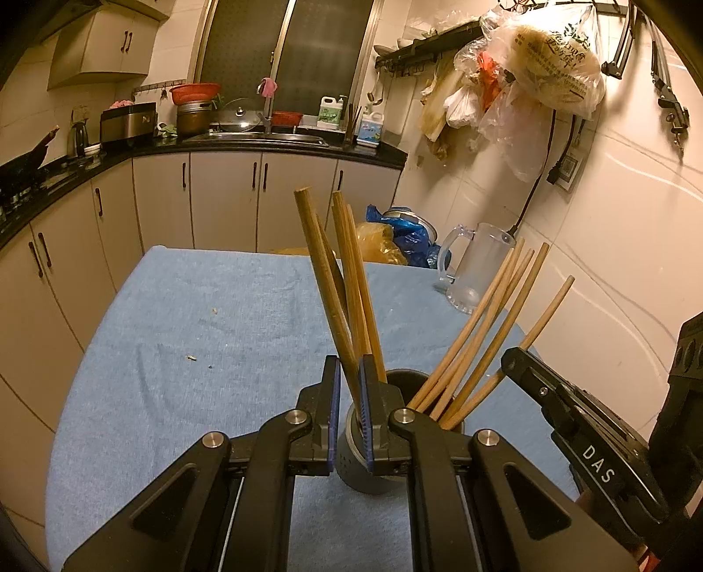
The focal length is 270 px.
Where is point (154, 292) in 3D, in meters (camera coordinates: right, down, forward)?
(-0.285, 0.000, 0.319)

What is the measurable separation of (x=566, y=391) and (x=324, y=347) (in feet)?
0.88

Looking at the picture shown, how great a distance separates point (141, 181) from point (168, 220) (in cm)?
27.2

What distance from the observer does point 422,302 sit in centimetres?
44.5

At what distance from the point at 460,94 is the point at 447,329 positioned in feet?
2.49

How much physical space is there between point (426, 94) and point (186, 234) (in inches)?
53.77

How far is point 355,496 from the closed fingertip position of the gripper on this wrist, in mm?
157

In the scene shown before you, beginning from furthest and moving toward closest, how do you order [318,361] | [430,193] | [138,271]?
[430,193] → [138,271] → [318,361]

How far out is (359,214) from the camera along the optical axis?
4.559ft

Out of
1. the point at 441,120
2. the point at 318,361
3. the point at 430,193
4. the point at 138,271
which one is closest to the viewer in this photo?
the point at 318,361

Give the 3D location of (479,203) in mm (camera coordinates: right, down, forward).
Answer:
(403, -279, 740)

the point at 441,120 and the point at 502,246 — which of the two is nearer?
the point at 502,246

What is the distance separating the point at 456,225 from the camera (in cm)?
86.1

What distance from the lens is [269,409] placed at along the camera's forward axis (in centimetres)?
24.3

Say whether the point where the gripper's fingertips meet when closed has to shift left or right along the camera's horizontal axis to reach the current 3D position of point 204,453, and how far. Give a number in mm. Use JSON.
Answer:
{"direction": "left", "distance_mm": 39}

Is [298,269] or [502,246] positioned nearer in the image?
[502,246]

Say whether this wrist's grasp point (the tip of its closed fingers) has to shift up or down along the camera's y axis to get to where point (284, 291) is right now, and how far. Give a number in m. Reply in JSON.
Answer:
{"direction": "up", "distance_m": 0.036}

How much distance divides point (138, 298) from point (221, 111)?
1628 millimetres

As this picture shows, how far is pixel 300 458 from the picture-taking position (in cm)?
6.3

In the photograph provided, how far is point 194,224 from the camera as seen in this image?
1.22 m

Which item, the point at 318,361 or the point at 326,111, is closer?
the point at 318,361

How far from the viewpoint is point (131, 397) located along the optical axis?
197 millimetres

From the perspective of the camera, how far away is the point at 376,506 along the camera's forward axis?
184 mm

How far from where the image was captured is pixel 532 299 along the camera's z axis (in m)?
0.55

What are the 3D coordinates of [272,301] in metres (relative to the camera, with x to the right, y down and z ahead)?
(-0.108, 0.012, 0.368)

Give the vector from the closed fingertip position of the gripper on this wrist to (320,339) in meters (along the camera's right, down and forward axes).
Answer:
(-0.037, 0.023, 0.203)

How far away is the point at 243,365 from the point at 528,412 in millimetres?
381
